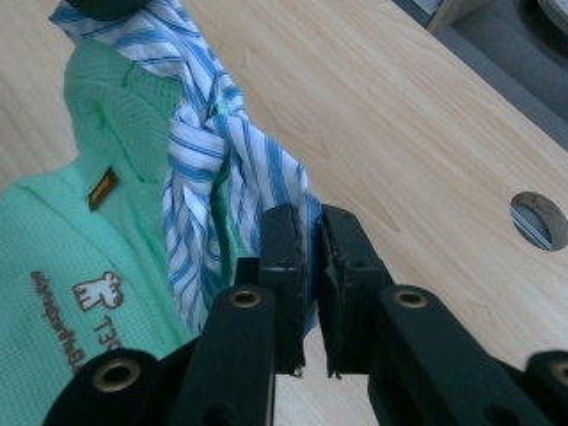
**Depth estimate for the surface at (36, 222), please.**
Estimated at 0.212 m.

**Depth estimate for the surface at (194, 47), please.**
Estimated at 0.108 m.

**Depth estimate for the surface at (192, 274), please.**
Estimated at 0.106 m.

**Depth estimate for the surface at (118, 249), please.**
Estimated at 0.211 m.

**Depth estimate for the surface at (513, 43), please.**
Estimated at 1.346 m.

**Depth estimate for the surface at (515, 144), please.**
Estimated at 0.323 m.

**What's the distance between the surface at (270, 169) and the surface at (515, 144)?**
Approximately 0.305 m.

**Checking: how far is the surface at (270, 169) from my camera right now?**
The surface at (270, 169) sits about 0.093 m away.

